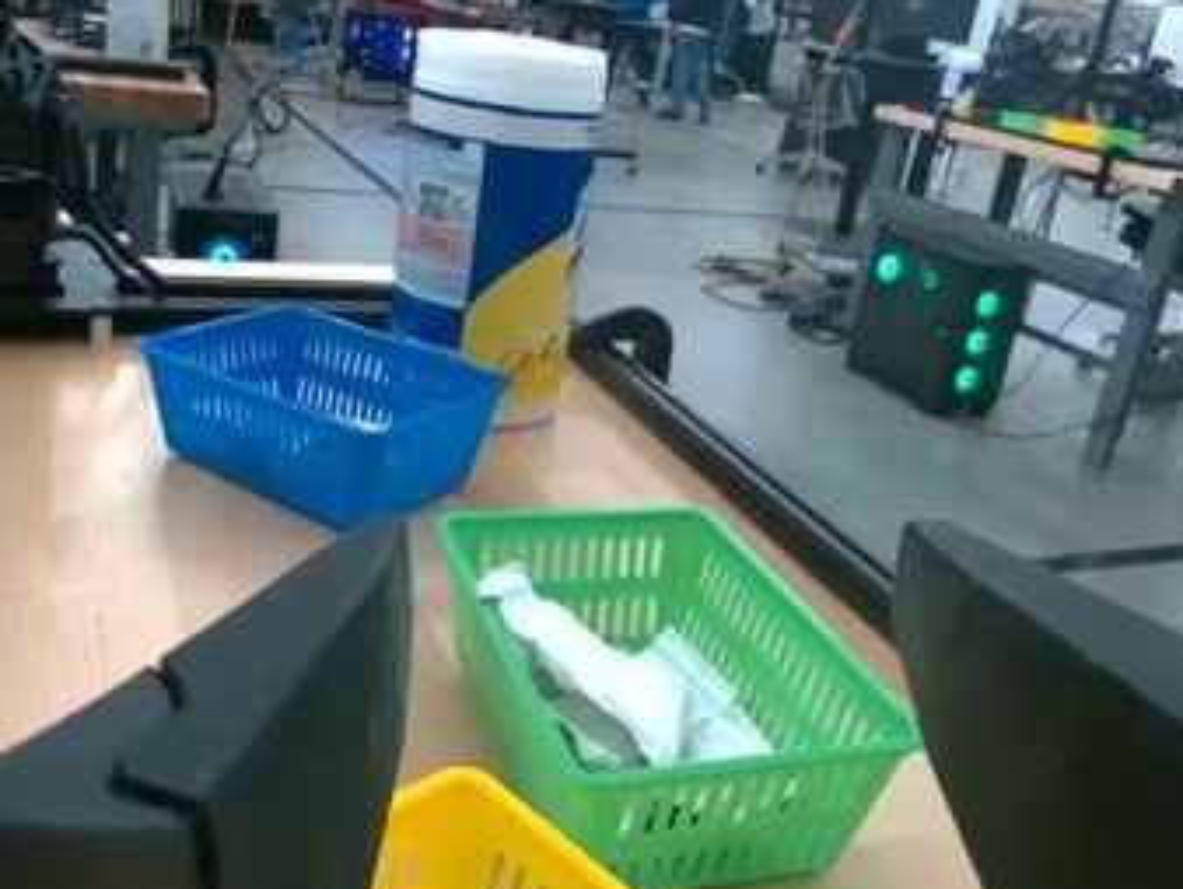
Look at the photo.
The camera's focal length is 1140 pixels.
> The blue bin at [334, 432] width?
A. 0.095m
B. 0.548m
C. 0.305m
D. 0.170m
D.
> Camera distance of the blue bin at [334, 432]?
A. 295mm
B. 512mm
B.
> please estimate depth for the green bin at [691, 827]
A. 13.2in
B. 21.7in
A.
